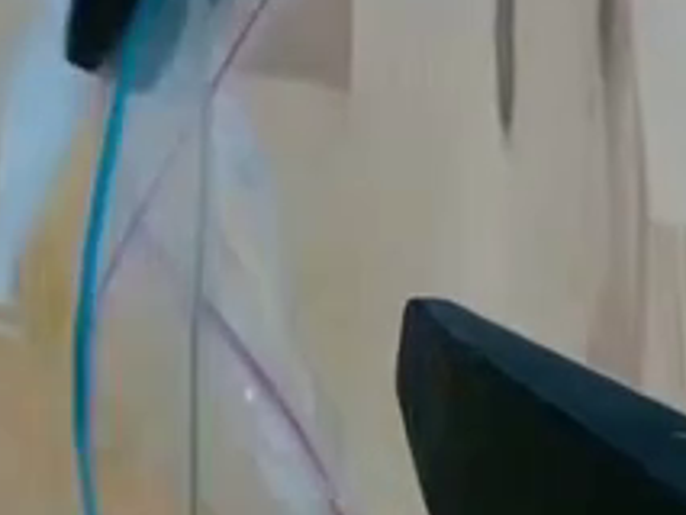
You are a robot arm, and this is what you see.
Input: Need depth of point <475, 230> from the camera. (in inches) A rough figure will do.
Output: about 12 inches
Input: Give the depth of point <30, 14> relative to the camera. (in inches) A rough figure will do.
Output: about 11 inches
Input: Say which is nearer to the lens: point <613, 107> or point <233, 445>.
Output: point <233, 445>
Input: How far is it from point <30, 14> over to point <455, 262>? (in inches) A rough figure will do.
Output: about 5 inches
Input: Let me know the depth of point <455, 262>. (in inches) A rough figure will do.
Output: about 12 inches
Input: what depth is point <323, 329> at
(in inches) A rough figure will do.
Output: about 11 inches
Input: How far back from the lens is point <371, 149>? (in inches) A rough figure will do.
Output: about 12 inches
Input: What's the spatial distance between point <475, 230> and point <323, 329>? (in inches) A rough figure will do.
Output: about 2 inches
